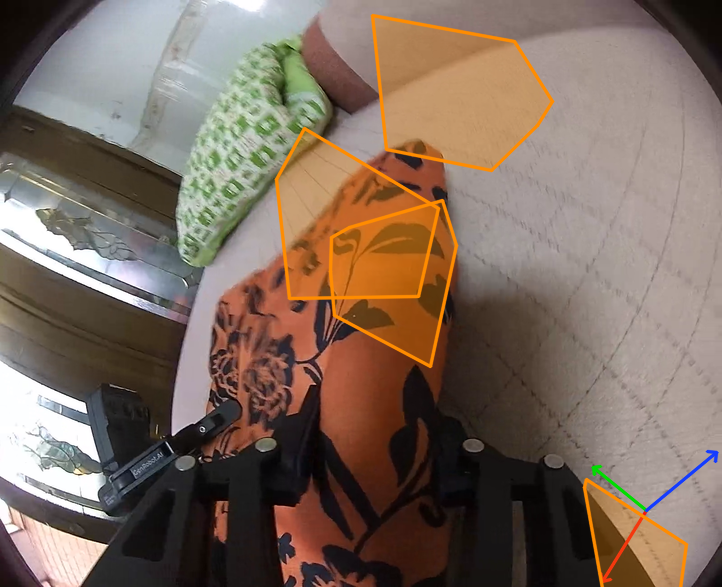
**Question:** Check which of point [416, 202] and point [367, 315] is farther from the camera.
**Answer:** Point [416, 202] is further.

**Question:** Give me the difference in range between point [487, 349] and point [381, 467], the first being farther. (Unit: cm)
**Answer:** 5.6 centimetres more distance.

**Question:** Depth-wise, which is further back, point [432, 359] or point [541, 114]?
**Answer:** Point [541, 114].

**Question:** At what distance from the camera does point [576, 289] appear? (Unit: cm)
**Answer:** Roughly 11.0 centimetres.

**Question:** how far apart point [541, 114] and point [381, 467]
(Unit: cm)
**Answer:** Around 25.4 centimetres, point to point.

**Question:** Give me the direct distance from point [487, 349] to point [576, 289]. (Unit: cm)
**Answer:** roughly 5.8 centimetres

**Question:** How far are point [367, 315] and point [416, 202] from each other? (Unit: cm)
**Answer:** approx 7.0 centimetres

